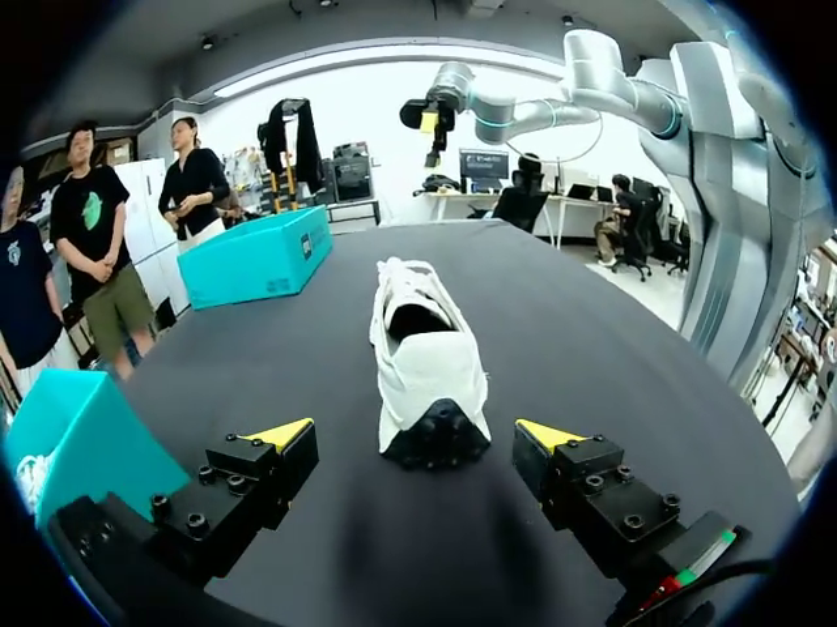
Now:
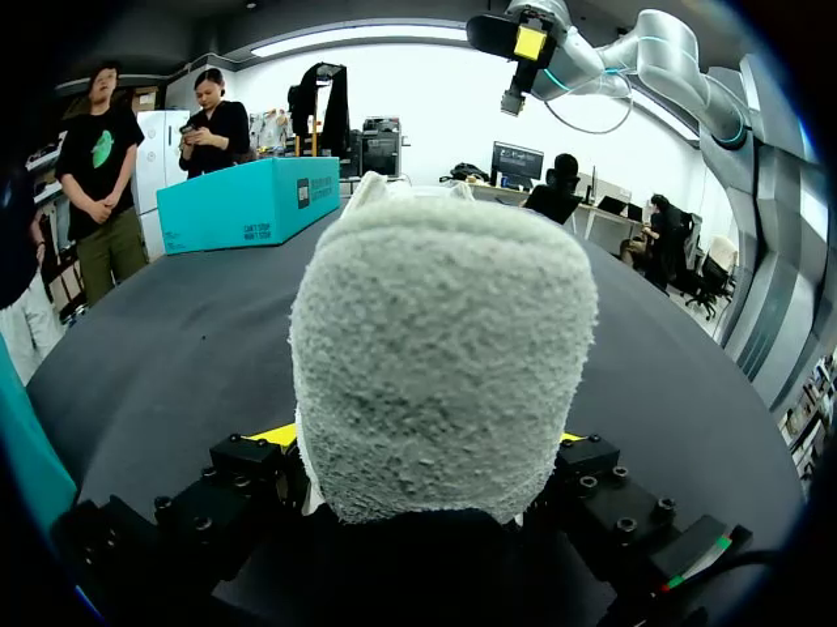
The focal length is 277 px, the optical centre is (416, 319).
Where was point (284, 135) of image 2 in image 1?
[258, 171]
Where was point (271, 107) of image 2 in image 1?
[241, 146]
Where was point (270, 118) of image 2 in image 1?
[241, 156]
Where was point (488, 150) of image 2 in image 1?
[455, 161]
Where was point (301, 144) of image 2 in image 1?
[277, 179]
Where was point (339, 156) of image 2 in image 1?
[316, 187]
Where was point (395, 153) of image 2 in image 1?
[367, 176]
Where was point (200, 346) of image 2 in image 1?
[276, 378]
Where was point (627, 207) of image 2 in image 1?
[595, 190]
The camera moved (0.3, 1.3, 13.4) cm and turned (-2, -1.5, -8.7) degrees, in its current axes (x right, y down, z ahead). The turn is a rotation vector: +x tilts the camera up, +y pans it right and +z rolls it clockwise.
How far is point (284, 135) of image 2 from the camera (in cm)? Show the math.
Match in image 1: (258, 171)
Lens distortion: too large to triangulate
Depth ≈ 241.1 cm
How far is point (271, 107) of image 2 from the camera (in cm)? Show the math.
Match in image 1: (241, 146)
Lens distortion: too large to triangulate
Depth ≈ 222.8 cm
